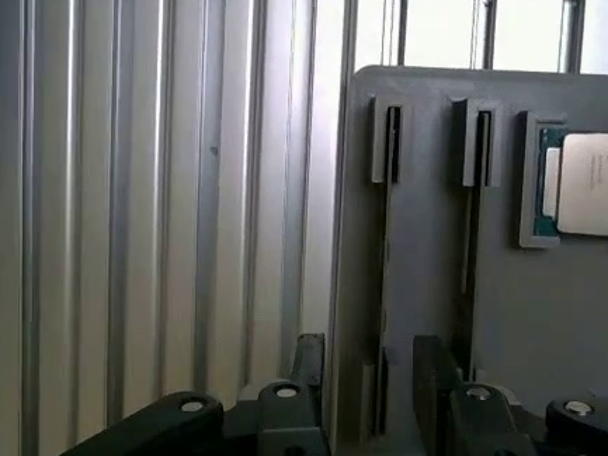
Range to the processor chip @ column 598, row 178?
Approximately 8.8 in
Camera-to-grey holder @ column 551, row 327 range?
Approximately 9.6 in
Distance of the spot at pixel column 264, row 329 from the lens?
Approximately 10.2 in
please estimate depth for the thin strip @ column 385, row 271
Approximately 9.3 in
What distance is the spot at pixel column 402, row 428 from the camera at?
Approximately 9.9 in
What is the depth value of the spot at pixel column 131, row 375?
Approximately 10.4 in
Find the depth of the spot at pixel column 66, row 42.
Approximately 9.7 in
